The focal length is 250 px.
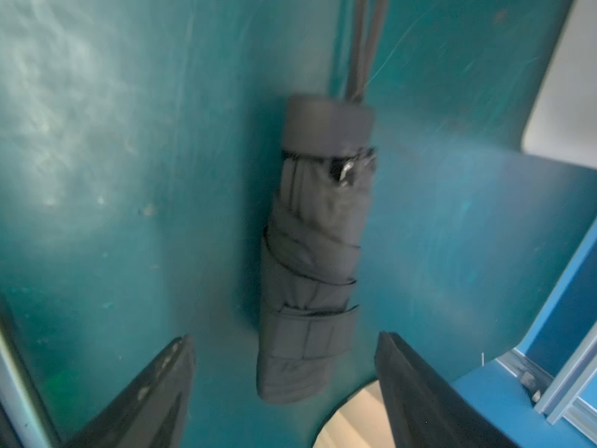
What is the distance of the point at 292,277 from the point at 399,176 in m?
0.115

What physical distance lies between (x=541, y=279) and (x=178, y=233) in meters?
0.576

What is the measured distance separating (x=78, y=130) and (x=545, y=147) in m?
0.351

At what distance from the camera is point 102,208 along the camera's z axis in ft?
0.362

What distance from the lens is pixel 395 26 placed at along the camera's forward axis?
142 millimetres

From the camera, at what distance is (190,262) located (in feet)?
0.468

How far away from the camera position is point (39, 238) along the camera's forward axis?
10.3cm

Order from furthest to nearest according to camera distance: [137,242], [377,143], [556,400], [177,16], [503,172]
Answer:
[556,400] → [503,172] → [377,143] → [137,242] → [177,16]

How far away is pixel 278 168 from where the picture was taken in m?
0.144

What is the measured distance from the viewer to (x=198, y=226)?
136mm

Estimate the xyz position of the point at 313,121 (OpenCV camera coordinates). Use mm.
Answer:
(7, -46, 121)

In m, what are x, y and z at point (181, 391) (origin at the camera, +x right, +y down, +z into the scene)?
(-0.039, 0.052, 0.084)

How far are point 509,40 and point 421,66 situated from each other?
86 millimetres

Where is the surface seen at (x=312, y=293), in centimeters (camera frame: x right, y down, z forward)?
(0.7, 3.5, 13.8)

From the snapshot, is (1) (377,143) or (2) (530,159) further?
(2) (530,159)

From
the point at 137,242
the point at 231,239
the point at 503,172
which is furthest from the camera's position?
the point at 503,172

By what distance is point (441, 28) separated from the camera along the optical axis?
15.7 cm

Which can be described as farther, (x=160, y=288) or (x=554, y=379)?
(x=554, y=379)

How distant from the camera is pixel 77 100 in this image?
0.091m

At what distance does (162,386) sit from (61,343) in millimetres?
105

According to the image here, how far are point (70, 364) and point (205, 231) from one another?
10.2cm

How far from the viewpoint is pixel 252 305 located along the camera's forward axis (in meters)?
0.180

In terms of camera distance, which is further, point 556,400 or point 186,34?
point 556,400
